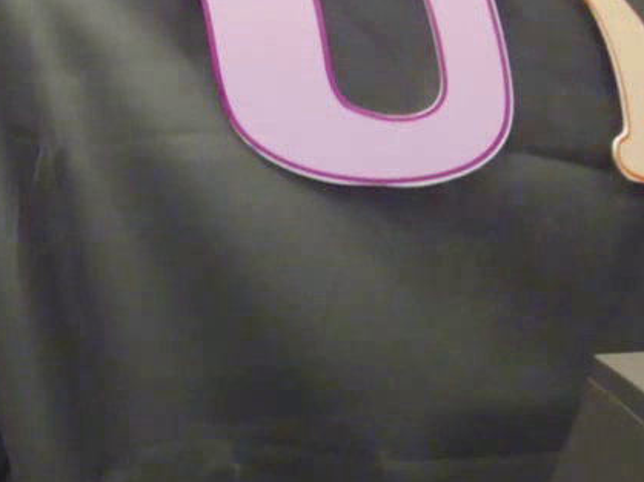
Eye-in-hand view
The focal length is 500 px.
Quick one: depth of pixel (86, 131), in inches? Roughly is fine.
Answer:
11 in
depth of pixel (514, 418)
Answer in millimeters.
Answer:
335 mm
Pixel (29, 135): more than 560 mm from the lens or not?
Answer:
no
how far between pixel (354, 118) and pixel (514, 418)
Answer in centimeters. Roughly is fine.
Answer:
25 cm
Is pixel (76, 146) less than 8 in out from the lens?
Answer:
no
